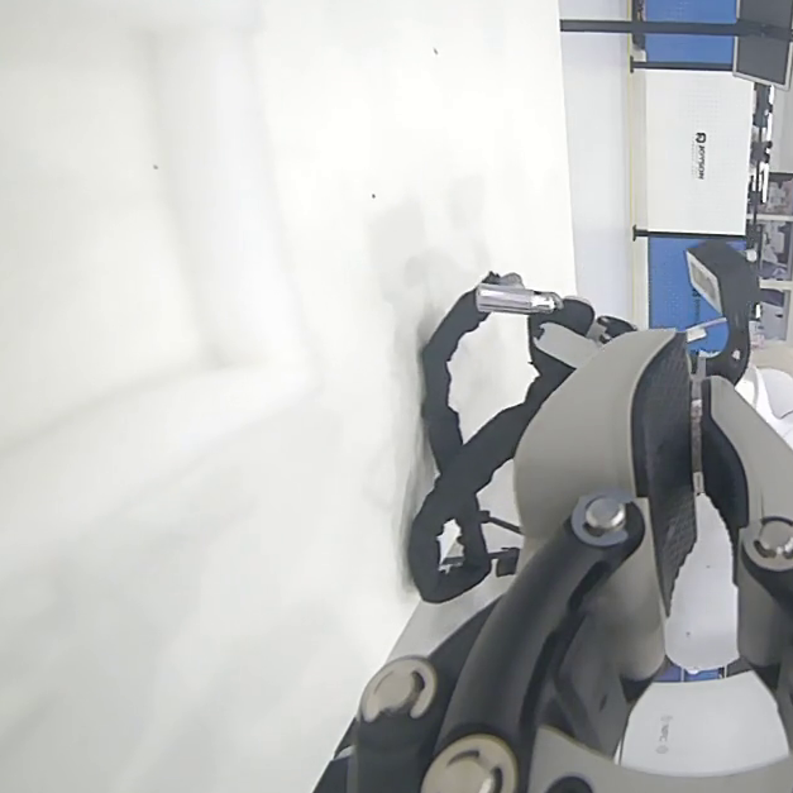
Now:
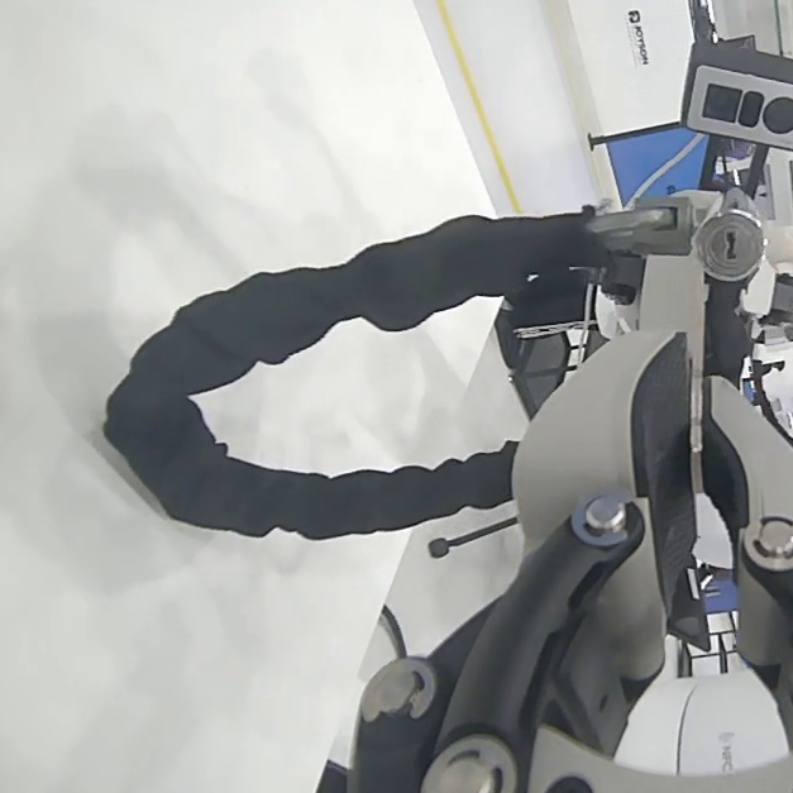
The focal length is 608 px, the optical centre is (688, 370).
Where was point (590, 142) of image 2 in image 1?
[634, 233]
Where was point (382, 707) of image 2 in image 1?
on the gripper
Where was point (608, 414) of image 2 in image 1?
moved
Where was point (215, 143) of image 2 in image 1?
[445, 207]
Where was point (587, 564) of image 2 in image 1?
on the gripper
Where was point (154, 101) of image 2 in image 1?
[426, 177]
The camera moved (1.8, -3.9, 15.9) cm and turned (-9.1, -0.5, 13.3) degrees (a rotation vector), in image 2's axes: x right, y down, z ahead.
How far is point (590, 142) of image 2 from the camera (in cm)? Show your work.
Match in image 1: (634, 233)
Lens distortion: small
Without the rotation = (634, 233) rotated by (9.1, 0.5, -13.3) degrees = (594, 145)
Disparity in x = 594 − 590 = 4 px, too small to triangulate
Estimated depth ≈ 436.3 cm
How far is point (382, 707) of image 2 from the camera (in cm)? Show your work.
Match in image 1: it moves with the camera, so can't triangulate
Estimated depth ≈ 7.1 cm
